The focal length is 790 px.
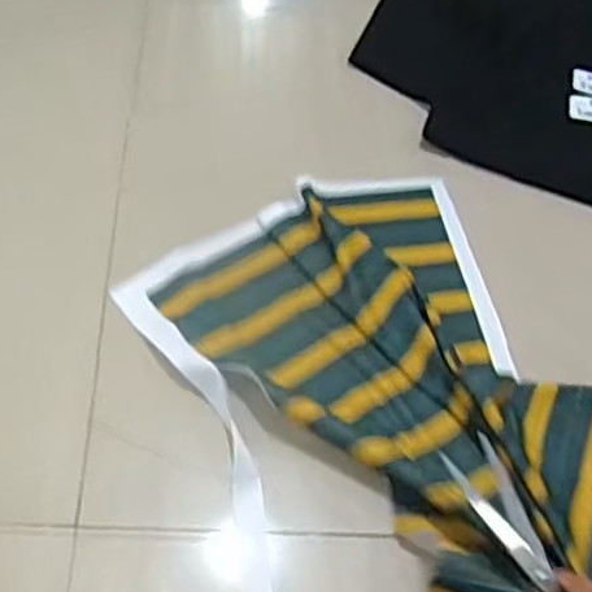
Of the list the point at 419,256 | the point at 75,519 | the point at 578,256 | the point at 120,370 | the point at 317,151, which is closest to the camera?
the point at 75,519

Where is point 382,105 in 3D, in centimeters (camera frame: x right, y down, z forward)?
(9.1, -20.2, 85.2)

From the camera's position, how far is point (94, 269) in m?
0.659

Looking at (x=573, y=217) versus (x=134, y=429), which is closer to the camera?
(x=134, y=429)

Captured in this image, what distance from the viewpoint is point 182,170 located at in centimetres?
78.3

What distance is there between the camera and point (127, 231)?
2.266 ft

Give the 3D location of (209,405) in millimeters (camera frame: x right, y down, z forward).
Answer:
(-65, 82, 587)

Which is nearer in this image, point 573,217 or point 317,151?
point 573,217

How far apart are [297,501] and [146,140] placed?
0.379m

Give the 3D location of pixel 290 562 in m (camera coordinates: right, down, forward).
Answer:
(-0.004, 0.183, 0.538)

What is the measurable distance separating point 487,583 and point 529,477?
9.0 cm

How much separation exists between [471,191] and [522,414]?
0.286 metres

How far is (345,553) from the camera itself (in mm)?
545

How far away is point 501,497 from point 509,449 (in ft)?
0.172

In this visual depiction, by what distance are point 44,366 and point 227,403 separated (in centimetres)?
14.9

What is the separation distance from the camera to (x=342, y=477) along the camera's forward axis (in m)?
0.572

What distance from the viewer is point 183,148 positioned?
78.6 centimetres

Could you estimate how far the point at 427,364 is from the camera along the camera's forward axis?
2.053 ft

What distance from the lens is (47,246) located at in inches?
26.78

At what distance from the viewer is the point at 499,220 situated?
0.815m

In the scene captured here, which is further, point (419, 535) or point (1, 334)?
point (1, 334)

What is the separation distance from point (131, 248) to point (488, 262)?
370 mm

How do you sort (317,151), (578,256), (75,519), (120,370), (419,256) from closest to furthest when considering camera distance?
(75,519) < (120,370) < (419,256) < (578,256) < (317,151)
